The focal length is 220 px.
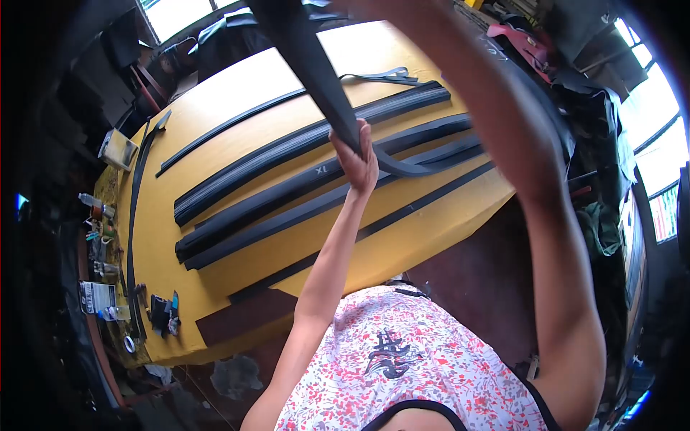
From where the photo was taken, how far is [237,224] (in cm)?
58.7

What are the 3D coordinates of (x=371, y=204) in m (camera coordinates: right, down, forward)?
(0.039, -0.034, 0.621)

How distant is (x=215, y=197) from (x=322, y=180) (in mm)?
381

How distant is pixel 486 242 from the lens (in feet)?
3.836

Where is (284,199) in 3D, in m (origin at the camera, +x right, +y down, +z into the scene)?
(-0.212, -0.049, 0.622)

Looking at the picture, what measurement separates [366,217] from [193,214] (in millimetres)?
595

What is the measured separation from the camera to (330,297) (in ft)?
1.198

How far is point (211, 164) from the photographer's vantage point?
0.703 m

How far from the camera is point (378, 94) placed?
77.5 cm

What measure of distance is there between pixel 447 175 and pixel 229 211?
704mm

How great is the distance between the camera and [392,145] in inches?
25.37

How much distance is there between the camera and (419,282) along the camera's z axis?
56.04 inches

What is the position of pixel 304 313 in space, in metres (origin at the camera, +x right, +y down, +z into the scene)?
(-0.088, 0.164, 0.340)

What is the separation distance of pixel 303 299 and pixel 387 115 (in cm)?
62.4

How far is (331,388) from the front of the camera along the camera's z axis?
0.649ft

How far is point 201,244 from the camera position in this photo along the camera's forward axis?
0.564 m
